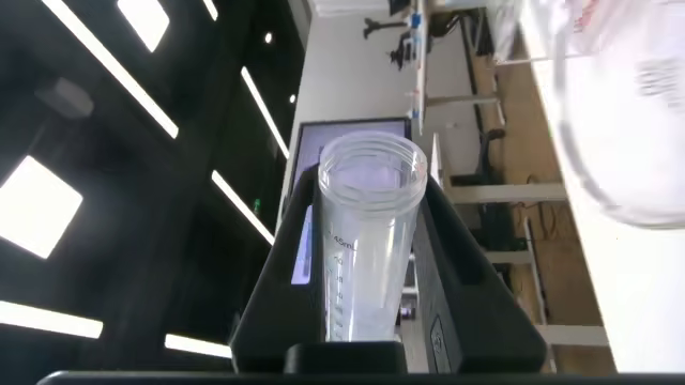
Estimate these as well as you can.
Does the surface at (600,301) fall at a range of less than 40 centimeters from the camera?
yes
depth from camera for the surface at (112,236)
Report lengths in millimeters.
3486 millimeters
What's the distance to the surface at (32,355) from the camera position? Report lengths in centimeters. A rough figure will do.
289 centimeters
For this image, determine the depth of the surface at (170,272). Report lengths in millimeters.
4070 millimeters
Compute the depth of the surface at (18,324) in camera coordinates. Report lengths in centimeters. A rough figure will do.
280 centimeters
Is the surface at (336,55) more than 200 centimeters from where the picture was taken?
yes
